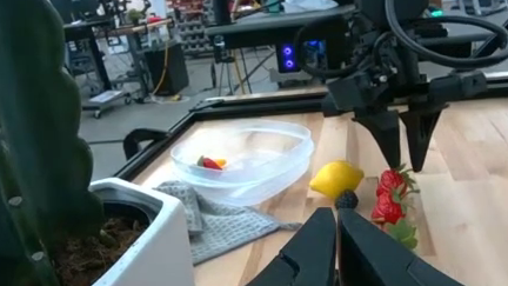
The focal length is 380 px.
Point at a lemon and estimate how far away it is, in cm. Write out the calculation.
Position in the image: (338, 178)
Opposite edges: (326, 195), (348, 162)
Apparent size = sqrt((348 - 326)^2 + (195 - 162)^2) = 40 px
Real size ≈ 4.6 cm
Depth = focal length * real size / apparent size = 380 * 4.6 / 40 = 43.7 cm
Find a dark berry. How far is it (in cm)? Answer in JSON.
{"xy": [348, 199], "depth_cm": 41.6}
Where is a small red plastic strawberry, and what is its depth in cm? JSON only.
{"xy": [395, 179], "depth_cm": 36.5}
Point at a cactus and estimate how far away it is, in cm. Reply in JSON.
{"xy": [8, 201], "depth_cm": 14.4}
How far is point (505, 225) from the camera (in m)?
0.37
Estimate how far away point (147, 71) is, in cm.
400.4
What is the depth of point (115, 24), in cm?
409.3
